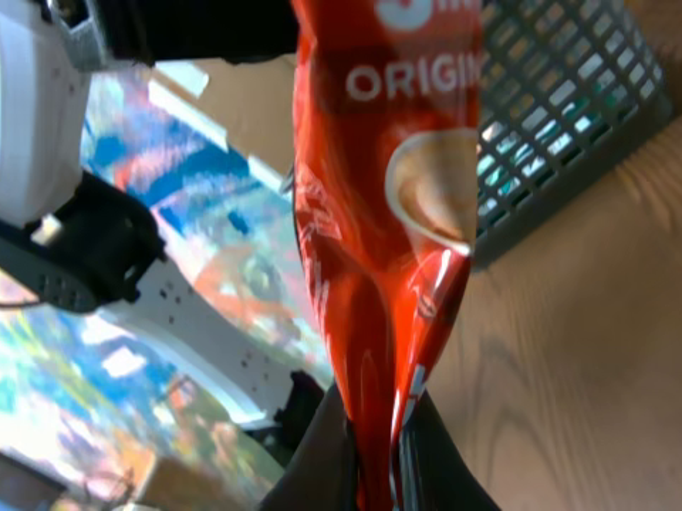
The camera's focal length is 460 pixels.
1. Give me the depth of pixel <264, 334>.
125.9 centimeters
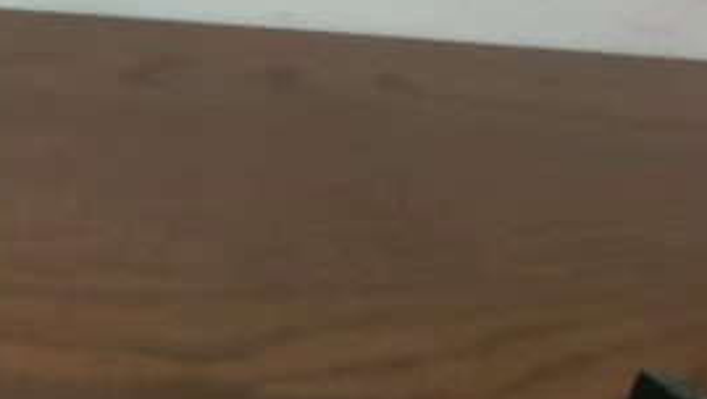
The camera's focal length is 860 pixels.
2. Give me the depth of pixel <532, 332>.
39.3 centimeters
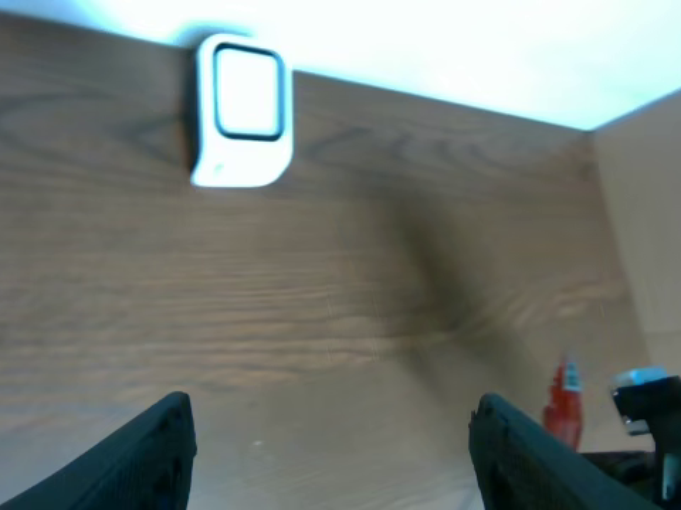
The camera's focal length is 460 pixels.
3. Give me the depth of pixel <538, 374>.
68.7 centimeters
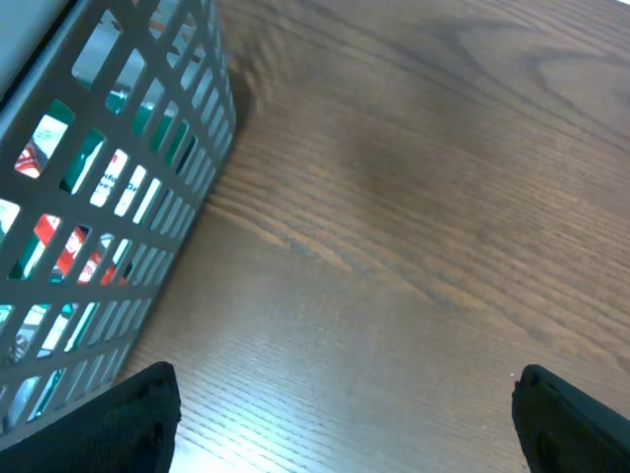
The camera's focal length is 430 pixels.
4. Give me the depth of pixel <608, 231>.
36.8 centimeters
